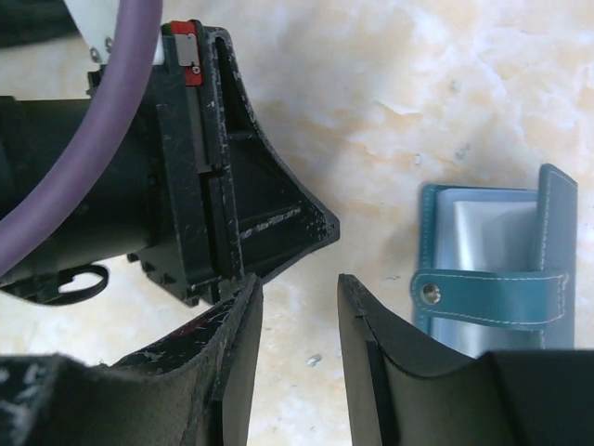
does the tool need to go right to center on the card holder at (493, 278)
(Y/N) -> Y
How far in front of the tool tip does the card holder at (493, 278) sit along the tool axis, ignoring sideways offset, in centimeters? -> 1.0 centimeters
